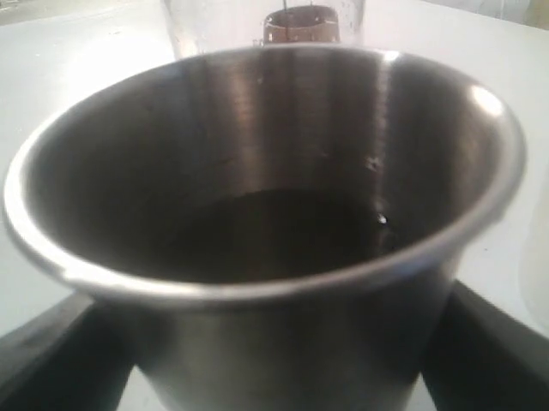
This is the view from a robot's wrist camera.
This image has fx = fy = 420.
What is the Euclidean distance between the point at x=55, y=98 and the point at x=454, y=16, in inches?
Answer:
19.7 in.
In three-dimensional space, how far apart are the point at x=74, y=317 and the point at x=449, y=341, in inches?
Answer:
2.8 in.
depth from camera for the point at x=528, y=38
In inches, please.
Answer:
18.6 in.
